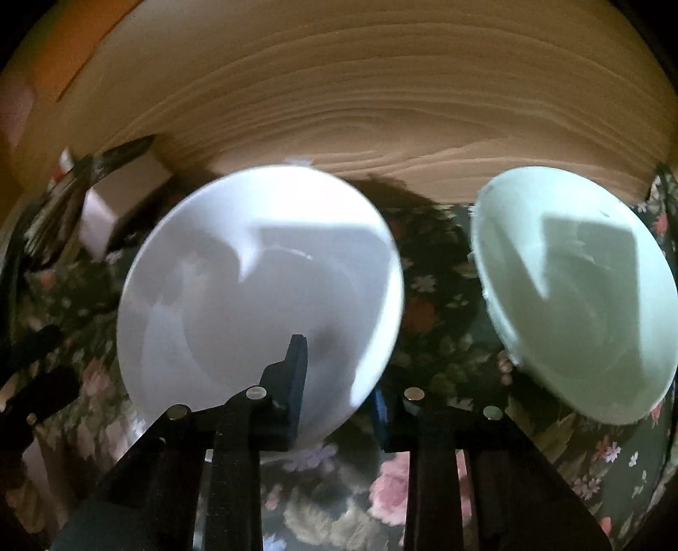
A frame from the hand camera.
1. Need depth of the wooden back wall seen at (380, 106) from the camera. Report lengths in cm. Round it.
It's 13 cm away.
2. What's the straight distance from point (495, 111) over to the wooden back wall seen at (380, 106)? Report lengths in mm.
Best guess: 75 mm.
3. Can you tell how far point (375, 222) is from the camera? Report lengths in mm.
Estimated at 114 mm.
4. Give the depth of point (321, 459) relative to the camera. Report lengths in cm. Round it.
I'd estimate 11 cm.
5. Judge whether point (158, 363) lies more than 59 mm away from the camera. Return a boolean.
True
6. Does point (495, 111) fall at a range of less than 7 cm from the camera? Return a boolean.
False
